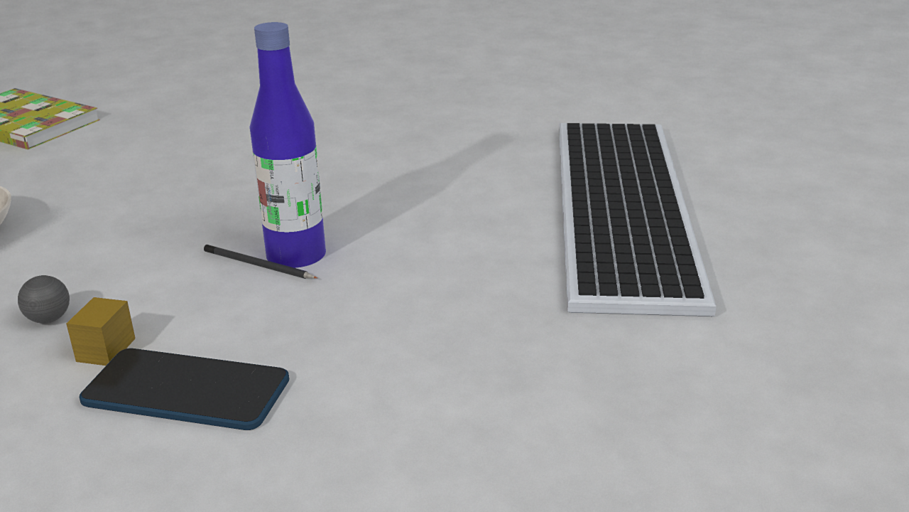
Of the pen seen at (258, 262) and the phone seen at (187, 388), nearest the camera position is the phone.
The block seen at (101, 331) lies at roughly seventy-eight centimetres from the camera.
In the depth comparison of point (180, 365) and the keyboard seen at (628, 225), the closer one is point (180, 365).
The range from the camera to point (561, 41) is one hundred fifty-nine centimetres.
